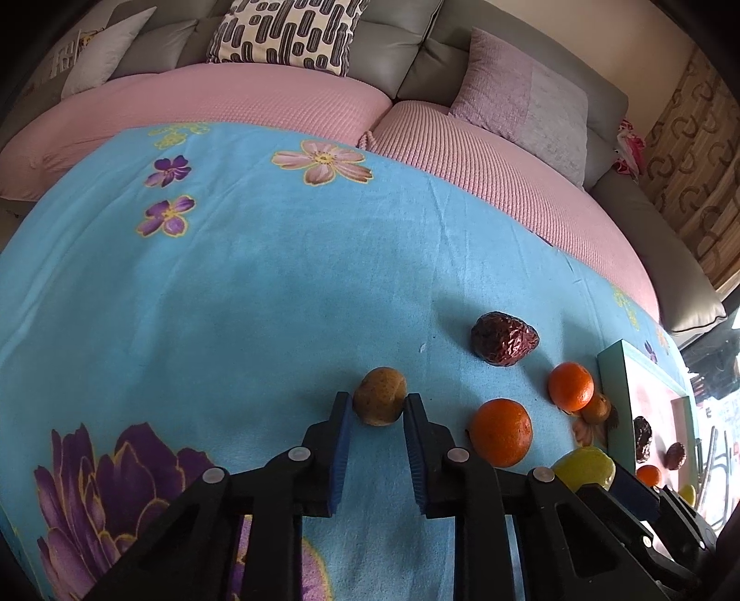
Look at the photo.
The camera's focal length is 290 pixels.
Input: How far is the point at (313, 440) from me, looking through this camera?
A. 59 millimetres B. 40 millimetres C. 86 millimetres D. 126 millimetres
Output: C
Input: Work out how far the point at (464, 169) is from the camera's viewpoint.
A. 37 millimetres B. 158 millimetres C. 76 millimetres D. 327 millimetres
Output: D
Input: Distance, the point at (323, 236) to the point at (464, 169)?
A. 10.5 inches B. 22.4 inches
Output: A
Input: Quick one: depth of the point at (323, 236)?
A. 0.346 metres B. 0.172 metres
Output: B
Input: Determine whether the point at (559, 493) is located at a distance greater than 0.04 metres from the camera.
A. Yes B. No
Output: A
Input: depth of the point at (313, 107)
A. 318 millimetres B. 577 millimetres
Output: A
